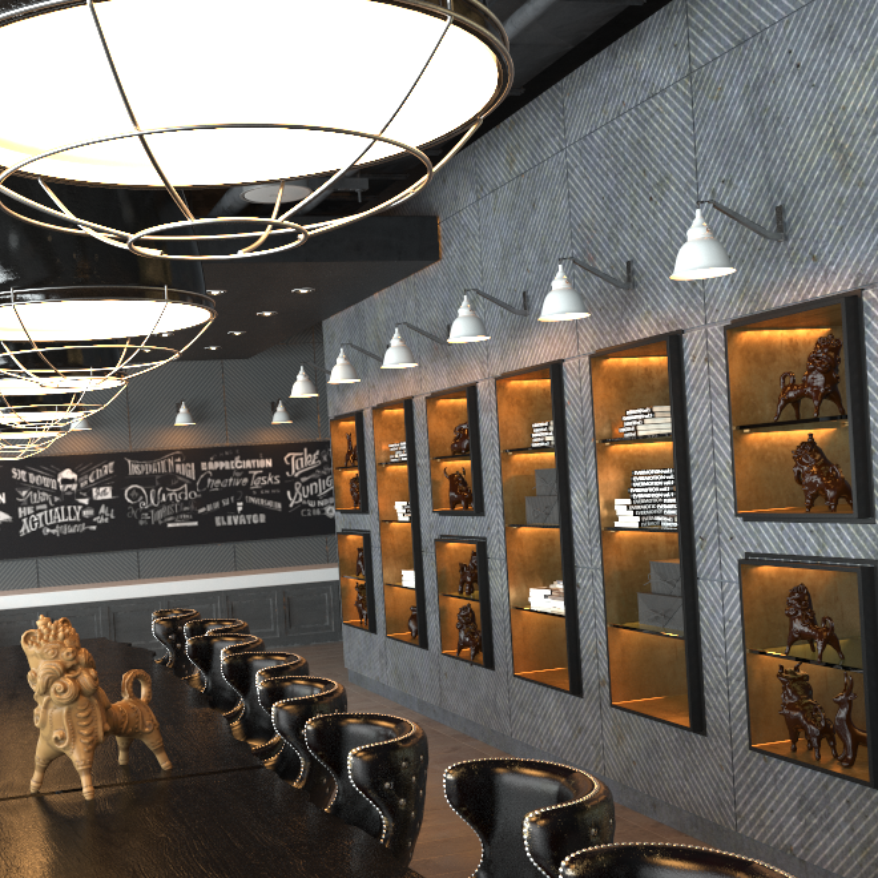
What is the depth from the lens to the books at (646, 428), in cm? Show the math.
Edges: (621, 430), (671, 426)
True size across the view ~ 25.1 cm
Apparent size = sqrt((671 - 621)**2 + (430 - 426)**2) = 50 px
Focal length ~ 1180 px
Depth = focal length * true size / apparent size = 1180 * 25.1 / 50 = 592.4 cm
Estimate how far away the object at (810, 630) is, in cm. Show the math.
Edges: (793, 587), (843, 665)
True size across the view ~ 36.6 cm
Apparent size = sqrt((843 - 793)**2 + (665 - 587)**2) = 93 px
Depth = focal length * true size / apparent size = 1180 * 36.6 / 93 = 464.4 cm
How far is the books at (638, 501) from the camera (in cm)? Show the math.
Edges: (613, 500), (662, 497)
True size across the view ~ 24.3 cm
Apparent size = sqrt((662 - 613)**2 + (500 - 497)**2) = 49 px
Depth = focal length * true size / apparent size = 1180 * 24.3 / 49 = 585.2 cm
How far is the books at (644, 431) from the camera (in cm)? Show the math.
Edges: (622, 430), (671, 429)
True size across the view ~ 24.4 cm
Apparent size = sqrt((671 - 622)**2 + (430 - 429)**2) = 49 px
Depth = focal length * true size / apparent size = 1180 * 24.4 / 49 = 587.6 cm
